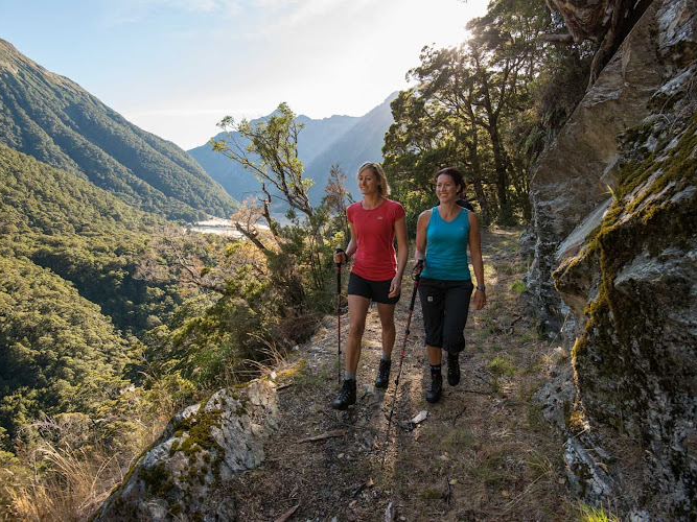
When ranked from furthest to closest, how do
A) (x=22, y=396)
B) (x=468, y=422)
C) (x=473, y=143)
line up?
(x=22, y=396) → (x=473, y=143) → (x=468, y=422)

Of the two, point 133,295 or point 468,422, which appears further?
point 133,295

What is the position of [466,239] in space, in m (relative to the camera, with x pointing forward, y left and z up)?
(3.43, -1.17, 0.21)

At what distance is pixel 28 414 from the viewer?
41533 mm

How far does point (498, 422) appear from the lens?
11.0 feet

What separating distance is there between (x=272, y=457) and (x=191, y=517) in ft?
2.59

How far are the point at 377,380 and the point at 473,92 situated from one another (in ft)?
62.1

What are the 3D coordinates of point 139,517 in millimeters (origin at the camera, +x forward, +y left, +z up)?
(2564, 1509, -1855)

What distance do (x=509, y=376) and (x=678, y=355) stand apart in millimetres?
2642

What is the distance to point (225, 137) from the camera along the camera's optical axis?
19.6m

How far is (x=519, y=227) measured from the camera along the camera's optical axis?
18285mm

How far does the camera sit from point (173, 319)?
29132 mm

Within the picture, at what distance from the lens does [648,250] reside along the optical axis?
1.84 meters

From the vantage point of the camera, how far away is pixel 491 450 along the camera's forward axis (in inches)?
118

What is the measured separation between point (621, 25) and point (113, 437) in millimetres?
9638

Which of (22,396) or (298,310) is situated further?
(22,396)

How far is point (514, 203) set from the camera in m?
19.7

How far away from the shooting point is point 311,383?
4437mm

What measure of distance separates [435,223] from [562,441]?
2.18 meters

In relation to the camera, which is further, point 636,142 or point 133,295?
point 133,295

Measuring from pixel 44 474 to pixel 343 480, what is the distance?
3.72m

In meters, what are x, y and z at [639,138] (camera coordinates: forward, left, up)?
(2.87, -2.42, 1.02)

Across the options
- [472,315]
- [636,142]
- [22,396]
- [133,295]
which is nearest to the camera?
[636,142]
